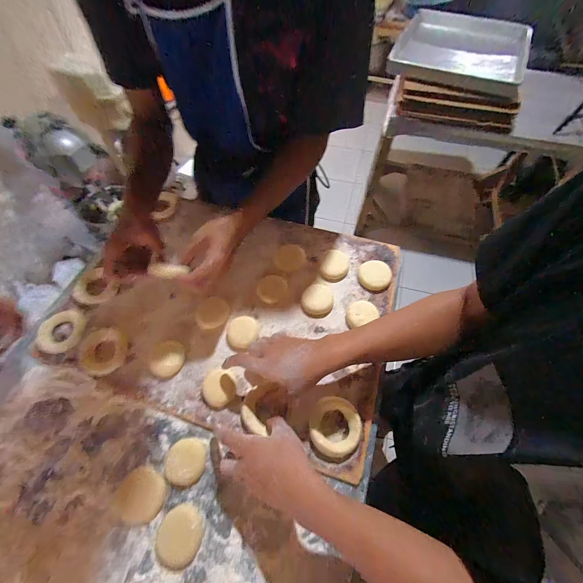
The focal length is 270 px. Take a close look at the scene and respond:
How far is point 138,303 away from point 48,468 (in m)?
0.271

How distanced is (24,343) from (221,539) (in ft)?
1.494

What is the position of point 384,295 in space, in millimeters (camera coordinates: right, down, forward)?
(175, 7, 511)

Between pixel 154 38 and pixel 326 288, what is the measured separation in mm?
478

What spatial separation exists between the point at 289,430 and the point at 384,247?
39.7 centimetres

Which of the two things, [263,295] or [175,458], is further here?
[263,295]

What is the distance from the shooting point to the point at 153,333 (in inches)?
19.17

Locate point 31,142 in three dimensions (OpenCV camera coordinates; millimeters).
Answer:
(-1076, -619, 1132)

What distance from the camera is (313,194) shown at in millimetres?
717

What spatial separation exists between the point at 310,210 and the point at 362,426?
563mm

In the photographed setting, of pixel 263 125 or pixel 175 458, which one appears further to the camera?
pixel 263 125

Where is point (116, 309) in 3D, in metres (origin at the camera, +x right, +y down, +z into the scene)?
(-0.321, 0.033, 0.502)

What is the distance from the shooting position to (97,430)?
1.399ft

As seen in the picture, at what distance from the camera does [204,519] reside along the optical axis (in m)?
0.368

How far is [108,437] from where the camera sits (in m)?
0.422

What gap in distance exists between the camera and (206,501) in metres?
0.379

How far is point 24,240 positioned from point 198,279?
1560 millimetres

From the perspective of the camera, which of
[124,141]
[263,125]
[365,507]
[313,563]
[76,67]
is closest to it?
[365,507]

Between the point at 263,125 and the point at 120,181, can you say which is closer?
the point at 263,125

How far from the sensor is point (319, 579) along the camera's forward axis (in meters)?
0.335

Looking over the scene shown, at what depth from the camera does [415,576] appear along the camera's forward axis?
0.815 ft

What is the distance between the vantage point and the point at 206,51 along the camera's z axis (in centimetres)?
42.0

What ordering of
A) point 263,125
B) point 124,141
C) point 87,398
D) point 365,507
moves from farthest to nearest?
1. point 124,141
2. point 263,125
3. point 87,398
4. point 365,507
